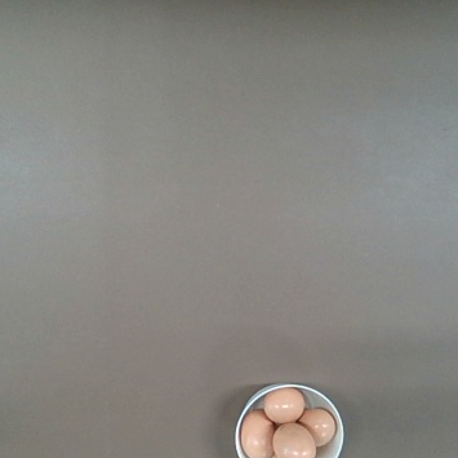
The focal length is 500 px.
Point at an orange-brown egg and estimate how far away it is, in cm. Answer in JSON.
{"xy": [256, 428], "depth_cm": 54.4}
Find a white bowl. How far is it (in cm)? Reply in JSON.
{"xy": [328, 454], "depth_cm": 55.0}
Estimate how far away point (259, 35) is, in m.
0.53
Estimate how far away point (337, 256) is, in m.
0.56
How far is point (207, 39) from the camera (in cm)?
52.8
